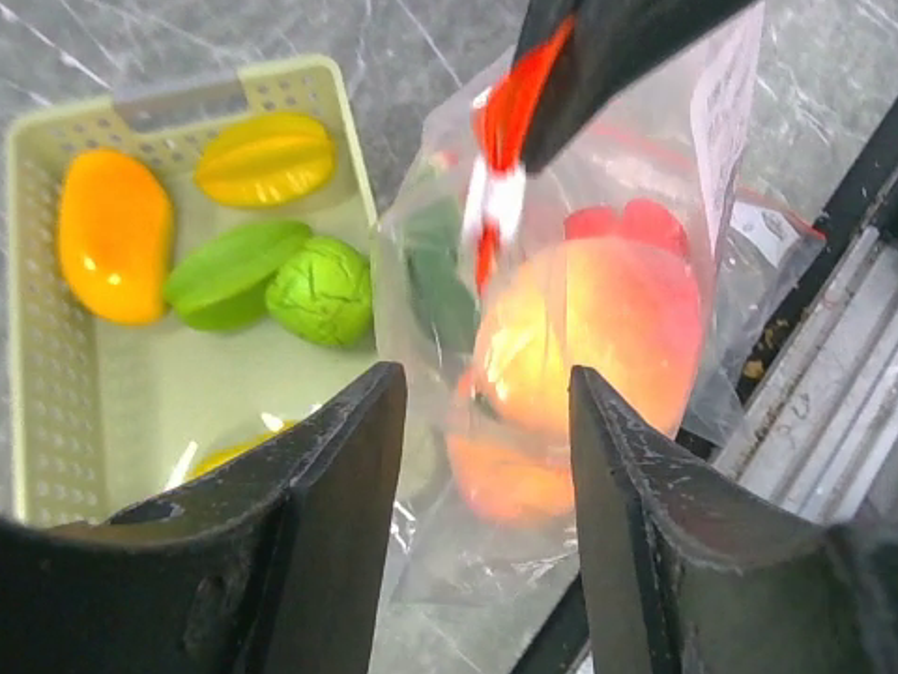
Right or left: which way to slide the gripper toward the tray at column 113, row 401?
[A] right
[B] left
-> [B]
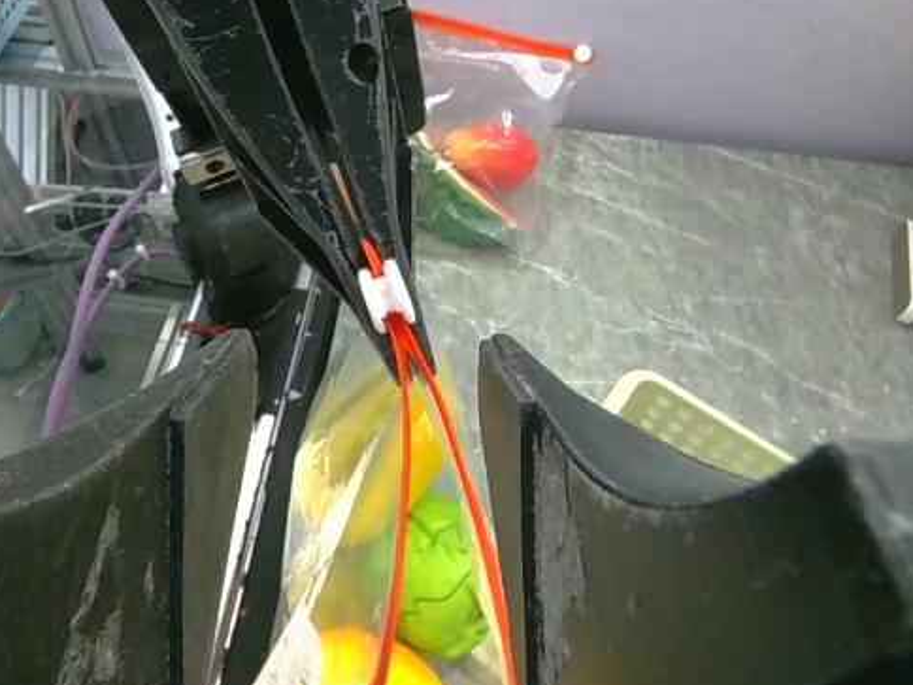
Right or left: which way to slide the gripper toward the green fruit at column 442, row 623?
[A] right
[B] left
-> [A]
